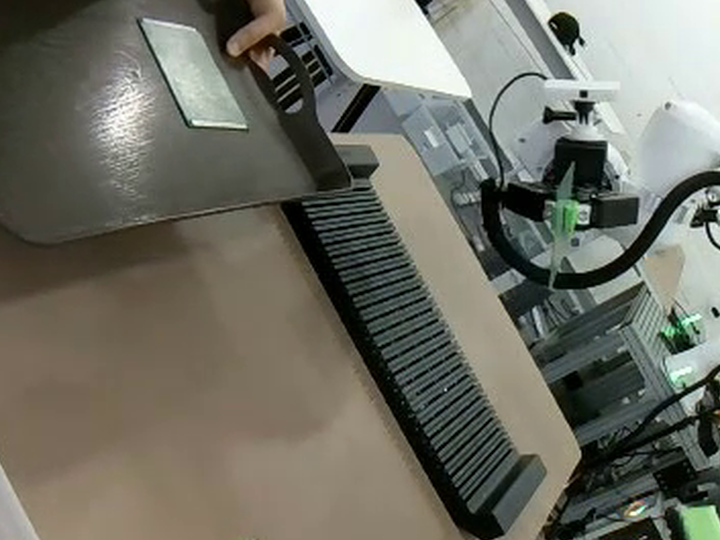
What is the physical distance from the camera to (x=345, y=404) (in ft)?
2.364

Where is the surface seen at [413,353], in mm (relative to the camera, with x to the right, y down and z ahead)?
(60, 95, 835)

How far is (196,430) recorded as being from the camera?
0.561 meters

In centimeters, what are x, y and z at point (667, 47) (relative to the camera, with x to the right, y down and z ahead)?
(169.4, -128.5, 378.8)

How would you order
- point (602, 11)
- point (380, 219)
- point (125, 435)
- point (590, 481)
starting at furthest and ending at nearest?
1. point (602, 11)
2. point (590, 481)
3. point (380, 219)
4. point (125, 435)

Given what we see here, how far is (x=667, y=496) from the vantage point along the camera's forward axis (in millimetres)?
2532

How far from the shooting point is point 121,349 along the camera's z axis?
0.543 meters

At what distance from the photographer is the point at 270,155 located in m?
0.681

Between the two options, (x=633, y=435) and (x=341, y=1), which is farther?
(x=633, y=435)

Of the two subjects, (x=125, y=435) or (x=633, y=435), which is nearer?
(x=125, y=435)

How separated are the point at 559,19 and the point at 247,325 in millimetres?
3181

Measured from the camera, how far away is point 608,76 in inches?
156.77

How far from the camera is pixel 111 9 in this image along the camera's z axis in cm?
58.9

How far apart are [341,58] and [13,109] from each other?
77.5 cm

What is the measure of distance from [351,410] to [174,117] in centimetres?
33.1

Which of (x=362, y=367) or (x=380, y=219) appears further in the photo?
(x=380, y=219)

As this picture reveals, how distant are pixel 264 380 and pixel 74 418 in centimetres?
20.6

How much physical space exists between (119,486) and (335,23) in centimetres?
94.0

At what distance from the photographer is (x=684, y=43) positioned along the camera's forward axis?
3.741 meters

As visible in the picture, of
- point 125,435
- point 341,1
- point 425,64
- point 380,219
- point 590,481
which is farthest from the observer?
point 590,481

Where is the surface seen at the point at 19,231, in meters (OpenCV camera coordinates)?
(-0.200, -0.025, 0.402)

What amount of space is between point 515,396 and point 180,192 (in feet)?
2.092

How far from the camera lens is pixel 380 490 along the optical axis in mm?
695
